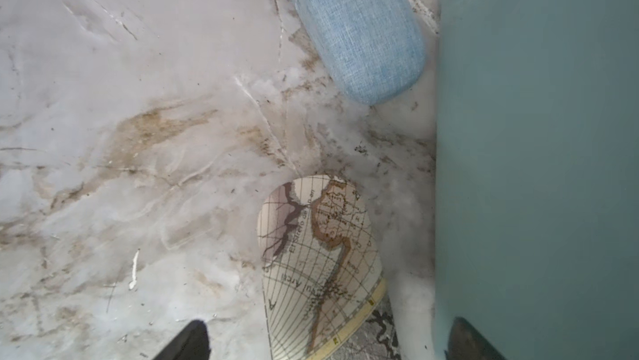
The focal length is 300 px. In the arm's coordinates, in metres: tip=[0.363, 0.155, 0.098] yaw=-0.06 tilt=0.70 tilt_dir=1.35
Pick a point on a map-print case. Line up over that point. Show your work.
Map-print case: pixel (325, 278)
Going straight down, the gripper lands at: (318, 306)
Offset right in the image ~ 0.003 m
Offset up in the image ~ 0.011 m
Image right, in the arm's axes = (cos(yaw), sin(yaw)) = (cos(-0.06), sin(-0.06)) = (0.998, -0.060)
Image up, in the arm's axes = (-sin(yaw), cos(yaw)) = (0.060, 0.998)
Move = offset right * image right + offset up * image up = 0.003 * (0.998, -0.060) + 0.011 * (0.060, 0.998) = (0.004, 0.011) m
Target = tip + move = (0.363, 0.155) + (0.004, 0.011) = (0.367, 0.166) m
Distance to move = sqrt(0.004**2 + 0.011**2) = 0.012 m
Lined up before the move (within 0.02 m)? 0.012 < 0.02, so yes
